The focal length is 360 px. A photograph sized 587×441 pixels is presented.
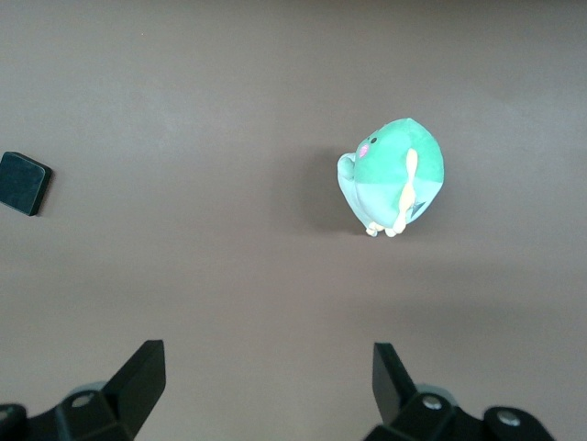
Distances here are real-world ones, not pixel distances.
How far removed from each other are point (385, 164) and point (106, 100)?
45.2 cm

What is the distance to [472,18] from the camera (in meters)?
0.54

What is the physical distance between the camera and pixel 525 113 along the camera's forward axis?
551 mm

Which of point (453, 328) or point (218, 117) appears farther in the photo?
point (453, 328)

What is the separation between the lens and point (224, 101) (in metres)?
0.56

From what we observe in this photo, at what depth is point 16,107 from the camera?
1.853 ft

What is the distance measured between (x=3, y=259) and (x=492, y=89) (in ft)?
2.79

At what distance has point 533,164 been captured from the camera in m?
0.56

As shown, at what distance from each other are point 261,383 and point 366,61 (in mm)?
561

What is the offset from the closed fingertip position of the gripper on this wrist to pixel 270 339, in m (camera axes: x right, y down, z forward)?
(-0.033, 0.141, 0.443)

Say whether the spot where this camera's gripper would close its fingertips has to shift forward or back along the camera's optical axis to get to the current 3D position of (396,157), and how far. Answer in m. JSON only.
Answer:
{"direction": "forward", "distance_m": 0.231}

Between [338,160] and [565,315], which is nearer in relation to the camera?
[338,160]

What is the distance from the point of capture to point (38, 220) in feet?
1.93

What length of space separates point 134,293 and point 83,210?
161mm

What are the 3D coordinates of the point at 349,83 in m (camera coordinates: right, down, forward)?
(0.084, -0.216, 0.551)

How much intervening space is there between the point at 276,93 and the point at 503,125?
1.186 feet

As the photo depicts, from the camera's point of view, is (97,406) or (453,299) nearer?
(97,406)

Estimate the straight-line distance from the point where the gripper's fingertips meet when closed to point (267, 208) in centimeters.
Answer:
42.4

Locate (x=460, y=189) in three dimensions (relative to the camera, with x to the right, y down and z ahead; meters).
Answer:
(0.265, -0.052, 0.568)

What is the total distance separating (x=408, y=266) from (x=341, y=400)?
26.2 cm

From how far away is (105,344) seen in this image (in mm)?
614

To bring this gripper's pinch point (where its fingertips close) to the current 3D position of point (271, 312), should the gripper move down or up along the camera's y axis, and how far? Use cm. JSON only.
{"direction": "down", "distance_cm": 9.4}

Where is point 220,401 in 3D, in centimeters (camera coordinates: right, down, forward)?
(-13.3, 31.8, 62.3)

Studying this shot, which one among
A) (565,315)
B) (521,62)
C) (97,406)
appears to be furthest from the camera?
(565,315)

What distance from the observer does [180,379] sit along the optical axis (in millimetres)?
620

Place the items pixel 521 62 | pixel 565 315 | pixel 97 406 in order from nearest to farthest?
pixel 97 406
pixel 521 62
pixel 565 315

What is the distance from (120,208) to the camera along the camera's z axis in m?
0.58
